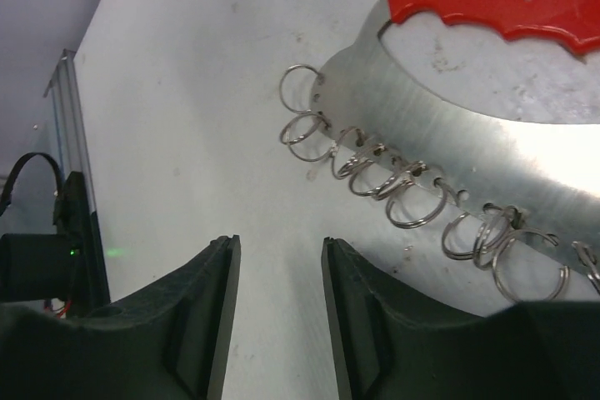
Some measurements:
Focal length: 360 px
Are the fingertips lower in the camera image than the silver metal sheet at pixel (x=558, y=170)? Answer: Yes.
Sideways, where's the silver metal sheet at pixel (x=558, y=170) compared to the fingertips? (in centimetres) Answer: My estimate is 8.9 cm right.
